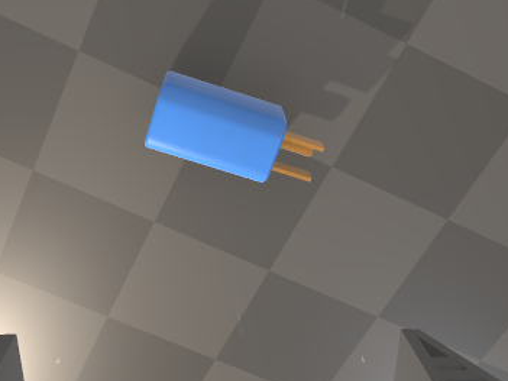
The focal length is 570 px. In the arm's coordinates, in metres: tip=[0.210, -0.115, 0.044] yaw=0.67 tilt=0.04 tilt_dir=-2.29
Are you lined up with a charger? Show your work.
Charger: at (223, 129)
Where the gripper would land: (216, 166)
Gap right in the picture: about 0.003 m
Gap up in the picture: about 0.015 m
Picture right, in the arm's axes = (cos(yaw), sin(yaw)) = (cos(0.67), sin(0.67)) = (0.784, 0.621)
Picture up, in the arm's axes = (-sin(yaw), cos(yaw)) = (-0.621, 0.784)
Move = gap right * picture right + gap up * picture up = 0.003 * (0.784, 0.621) + 0.015 * (-0.621, 0.784) = (-0.007, 0.014) m
Target = tip + move = (0.210, -0.115) + (-0.007, 0.014) = (0.203, -0.101) m
Length of the move = sqrt((-0.007)^2 + 0.014^2) = 0.016 m
Lined up (within 0.02 m)? 0.016 < 0.02, so yes
